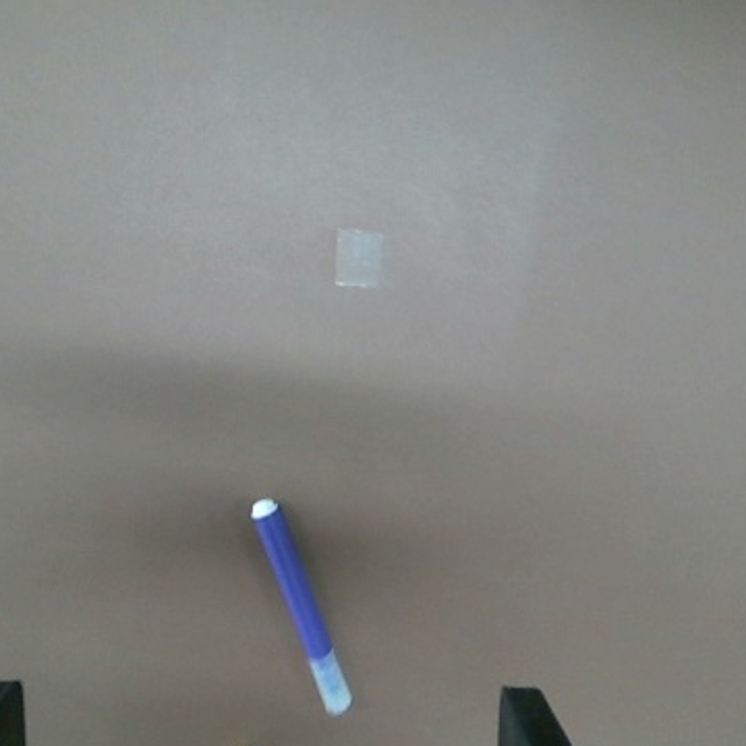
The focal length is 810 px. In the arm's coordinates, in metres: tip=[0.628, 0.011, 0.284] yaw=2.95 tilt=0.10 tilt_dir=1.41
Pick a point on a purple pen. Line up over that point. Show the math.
Purple pen: at (270, 525)
Going straight down, the gripper lands at: (295, 417)
Offset right in the image ≈ -0.015 m
Offset up in the image ≈ -0.059 m
Image right, in the arm's axes = (cos(yaw), sin(yaw)) = (cos(2.95), sin(2.95)) = (-0.982, 0.190)
Image up, in the arm's axes = (-sin(yaw), cos(yaw)) = (-0.190, -0.982)
Move = offset right × image right + offset up × image up = -0.015 × (-0.982, 0.190) + (-0.059) × (-0.190, -0.982) = (0.026, 0.055) m
Goal = tip + move = (0.628, 0.011) + (0.026, 0.055) = (0.654, 0.066) m
Distance to move = √(0.026² + 0.055²) = 0.061 m
Already lined up (within 0.02 m)? 0.061 ≥ 0.02, so no
